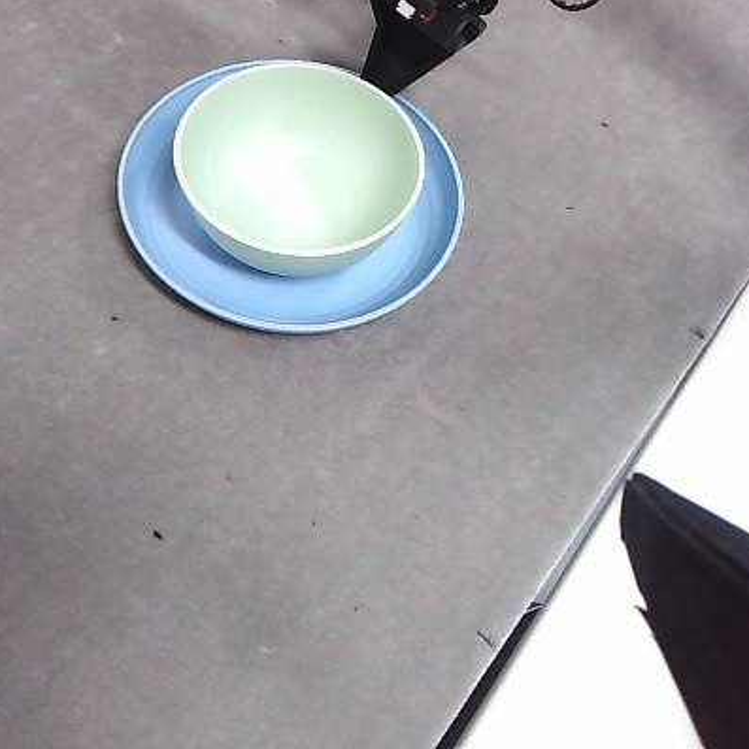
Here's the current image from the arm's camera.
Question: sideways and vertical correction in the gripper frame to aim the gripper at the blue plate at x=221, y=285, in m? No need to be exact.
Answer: 0.05 meters to the left, 0.09 meters down

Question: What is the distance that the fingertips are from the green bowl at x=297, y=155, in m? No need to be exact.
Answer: 0.42 meters

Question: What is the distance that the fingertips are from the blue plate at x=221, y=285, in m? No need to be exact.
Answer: 0.35 meters

